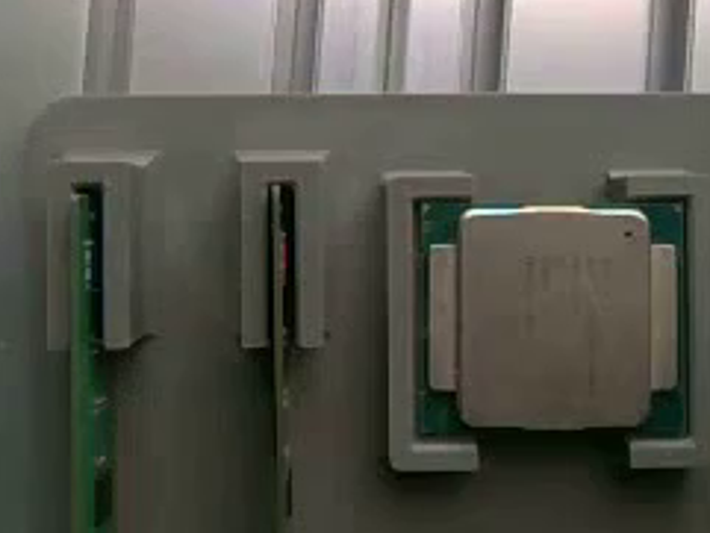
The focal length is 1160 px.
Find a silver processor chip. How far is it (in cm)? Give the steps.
Location: (552, 278)
Endpoints: (553, 207), (553, 428)
Size in pixels = 428 - 207 = 221 px
True size ≈ 4.3 cm
Depth = focal length · true size / size in pixels = 1160 · 4.3 / 221 = 22.6 cm
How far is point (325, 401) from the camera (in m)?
0.237
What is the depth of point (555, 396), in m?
0.225
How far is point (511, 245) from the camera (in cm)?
22.5
